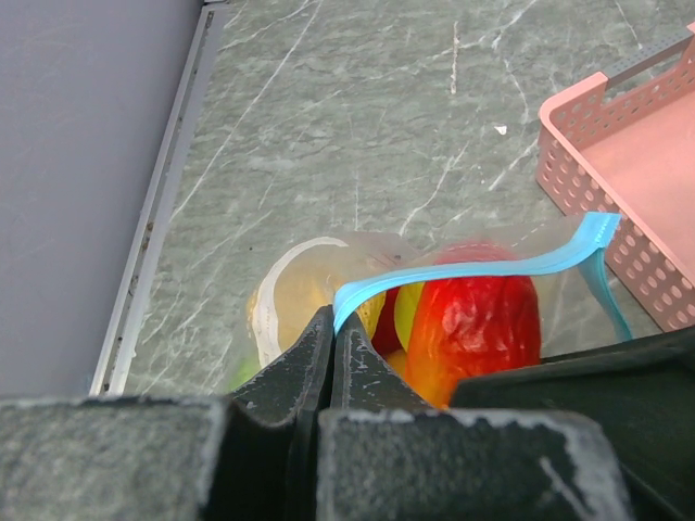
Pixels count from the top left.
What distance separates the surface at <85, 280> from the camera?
44.7 cm
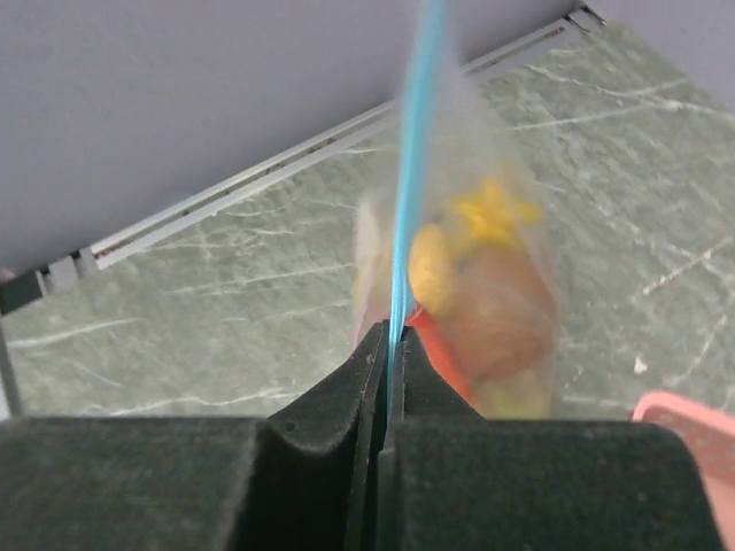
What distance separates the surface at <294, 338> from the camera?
42.0 cm
